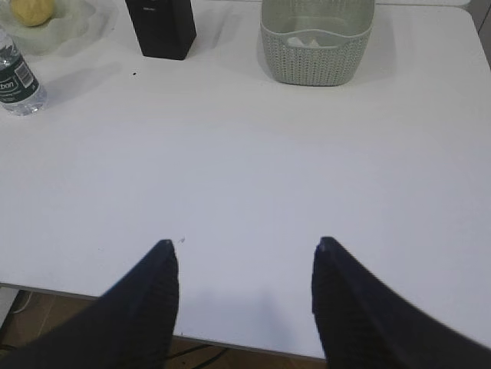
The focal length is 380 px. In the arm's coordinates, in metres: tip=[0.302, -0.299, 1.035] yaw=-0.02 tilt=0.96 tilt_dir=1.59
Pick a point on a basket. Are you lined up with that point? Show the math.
Basket: pixel (314, 38)
Where the gripper would land if lowered straight down: (256, 344)
Offset right in the picture ≈ 0.087 m
Offset up in the picture ≈ 0.349 m
Picture right, in the arm's axes = (cos(yaw), sin(yaw)) = (cos(-0.02), sin(-0.02)) = (1.000, -0.020)
Picture up, in the arm's axes = (-sin(yaw), cos(yaw)) = (0.020, 1.000)
Move = offset right · picture right + offset up · picture up = 0.087 · (1.000, -0.020) + 0.349 · (0.020, 1.000) = (0.094, 0.347) m
Target = tip + move = (0.302, -0.299) + (0.094, 0.347) = (0.396, 0.048) m
Length of the move = √(0.094² + 0.347²) = 0.360 m
Lined up (within 0.02 m)? 0.360 ≥ 0.02, so no
